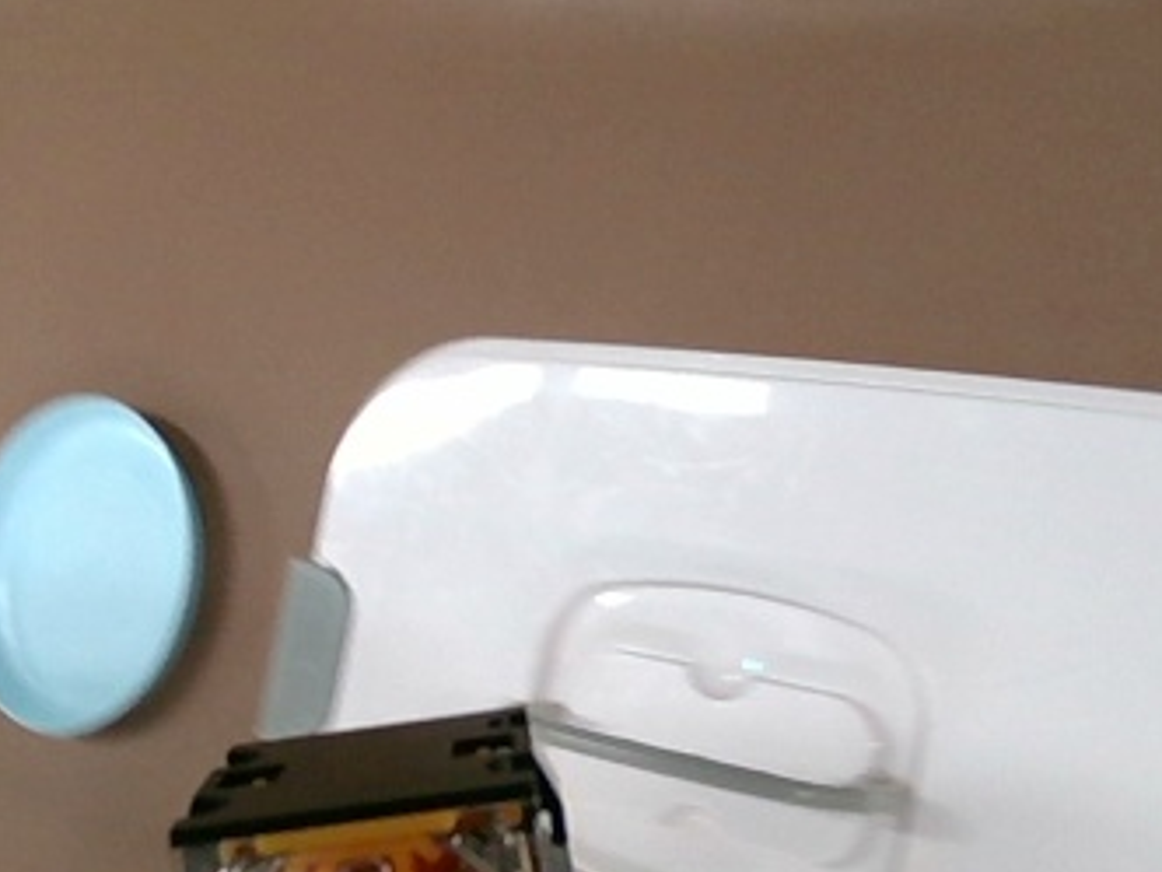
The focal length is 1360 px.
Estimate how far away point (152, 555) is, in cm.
71.0
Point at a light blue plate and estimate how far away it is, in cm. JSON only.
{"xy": [78, 548], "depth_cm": 73.9}
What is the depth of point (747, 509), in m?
0.403
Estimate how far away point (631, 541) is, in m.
0.421
